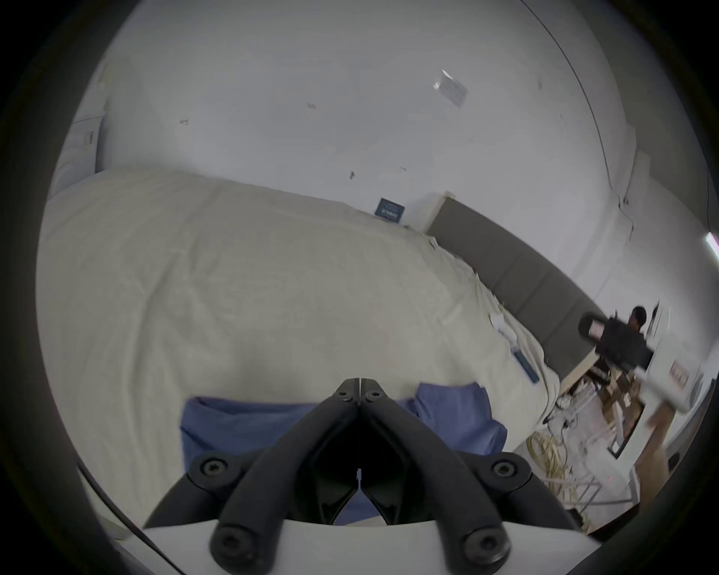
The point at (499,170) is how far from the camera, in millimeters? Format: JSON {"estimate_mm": 1246}
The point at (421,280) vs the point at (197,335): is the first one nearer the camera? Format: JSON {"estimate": false}
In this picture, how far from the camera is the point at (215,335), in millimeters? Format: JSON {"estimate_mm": 244}
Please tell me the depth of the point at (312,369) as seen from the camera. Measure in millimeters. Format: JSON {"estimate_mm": 278}
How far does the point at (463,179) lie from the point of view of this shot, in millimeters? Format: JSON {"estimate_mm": 1242}
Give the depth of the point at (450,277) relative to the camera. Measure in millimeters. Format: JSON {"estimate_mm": 792}
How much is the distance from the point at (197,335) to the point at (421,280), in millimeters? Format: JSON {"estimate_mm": 609}
